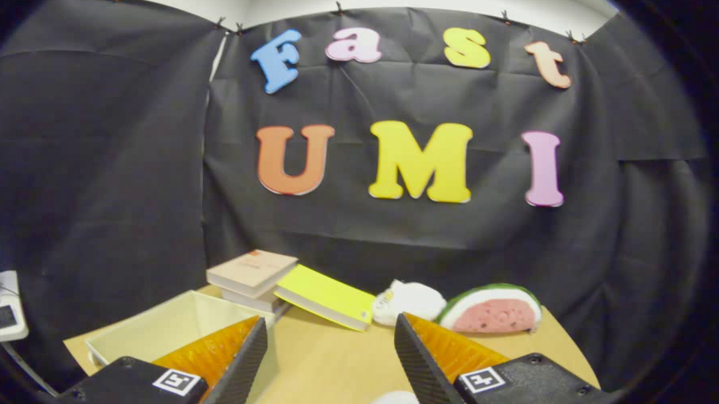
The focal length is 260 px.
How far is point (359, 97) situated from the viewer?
90.0 cm

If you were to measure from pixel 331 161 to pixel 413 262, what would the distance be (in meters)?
0.506

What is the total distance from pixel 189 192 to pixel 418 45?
47.62 inches

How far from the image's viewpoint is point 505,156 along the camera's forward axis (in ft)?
2.590

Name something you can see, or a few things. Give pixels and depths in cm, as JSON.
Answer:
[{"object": "storage box", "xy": [172, 327], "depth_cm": 33.5}, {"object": "wooden table", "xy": [324, 383], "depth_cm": 35.4}, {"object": "watermelon-slice toy", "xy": [493, 311], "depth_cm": 51.9}]

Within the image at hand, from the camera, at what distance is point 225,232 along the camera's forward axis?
1.034 metres

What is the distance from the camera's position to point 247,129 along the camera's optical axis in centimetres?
101.5

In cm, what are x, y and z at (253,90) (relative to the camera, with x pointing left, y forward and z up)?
(46.9, 100.7, 59.7)

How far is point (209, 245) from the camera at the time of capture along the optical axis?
1.051 metres

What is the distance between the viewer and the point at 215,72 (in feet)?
3.281

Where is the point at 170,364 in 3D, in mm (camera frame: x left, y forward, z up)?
(75, 62, -76)

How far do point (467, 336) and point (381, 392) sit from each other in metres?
0.286

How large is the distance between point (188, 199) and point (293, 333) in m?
0.829

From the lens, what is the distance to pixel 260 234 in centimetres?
99.3

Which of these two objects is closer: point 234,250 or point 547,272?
point 547,272

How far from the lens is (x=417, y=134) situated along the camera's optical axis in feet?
2.825

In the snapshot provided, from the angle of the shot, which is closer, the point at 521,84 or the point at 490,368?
the point at 490,368

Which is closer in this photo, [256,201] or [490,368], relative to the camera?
[490,368]
